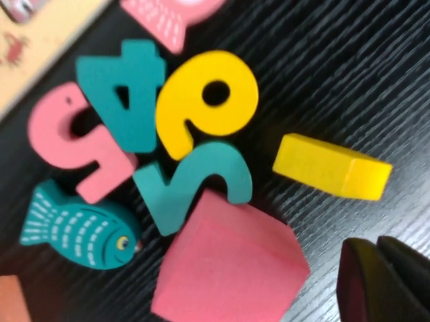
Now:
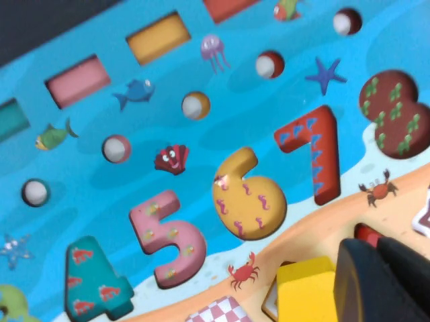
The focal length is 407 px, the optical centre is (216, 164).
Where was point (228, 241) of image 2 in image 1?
out of view
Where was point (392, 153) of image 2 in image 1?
out of view
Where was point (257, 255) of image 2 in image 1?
out of view
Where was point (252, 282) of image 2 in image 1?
out of view
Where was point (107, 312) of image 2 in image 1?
out of view
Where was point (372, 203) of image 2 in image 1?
out of view
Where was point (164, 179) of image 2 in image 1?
out of view
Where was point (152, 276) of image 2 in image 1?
out of view
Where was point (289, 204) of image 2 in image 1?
out of view
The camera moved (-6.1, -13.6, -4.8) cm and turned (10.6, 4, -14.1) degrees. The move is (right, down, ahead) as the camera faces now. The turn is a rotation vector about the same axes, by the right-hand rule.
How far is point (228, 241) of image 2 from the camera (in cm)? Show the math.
Match in image 1: out of view, so can't triangulate
Estimated depth: about 18.1 cm
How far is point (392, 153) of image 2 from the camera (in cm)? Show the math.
Match in image 1: out of view, so can't triangulate
Estimated depth: about 18.5 cm
